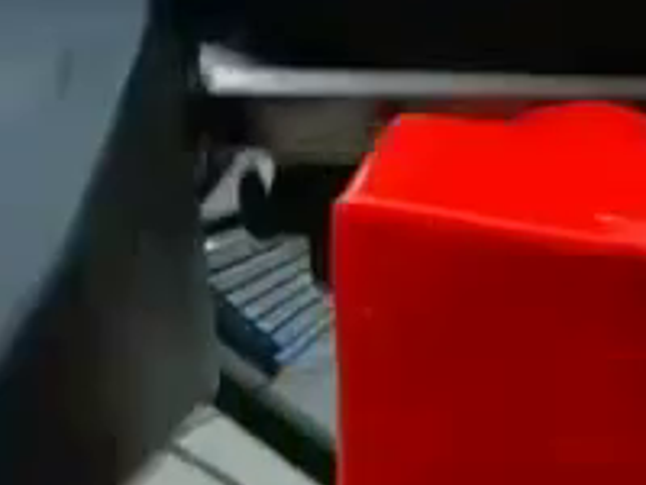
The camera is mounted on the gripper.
What is the depth value of the spot at (59,463), in inches? Answer: 3 in
distance camera the spot at (405,460)
Report lengths in inches. Answer: 3 in
Is the spot at (473,143) less than 2 in away from where the picture was taken? Write 1 for yes and 0 for no. Answer: 0
How much distance lies between the spot at (59,463) and the spot at (405,460), point to point, in inches? Answer: 1 in
Which of these is closer to the viewer: the spot at (308,383) or the spot at (234,14)? Answer: The spot at (234,14)
